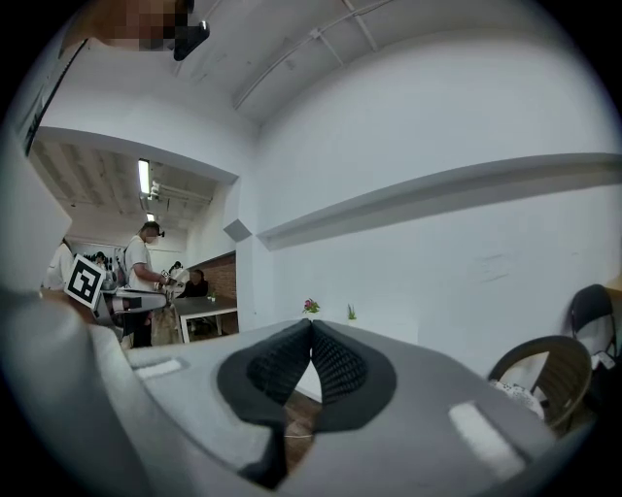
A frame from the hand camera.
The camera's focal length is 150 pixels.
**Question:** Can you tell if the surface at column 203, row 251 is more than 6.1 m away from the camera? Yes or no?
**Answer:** No.

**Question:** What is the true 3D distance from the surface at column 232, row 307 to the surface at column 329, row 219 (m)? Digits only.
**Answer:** 1.59

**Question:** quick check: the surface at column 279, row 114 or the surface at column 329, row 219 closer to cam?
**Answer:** surface at column 329, row 219

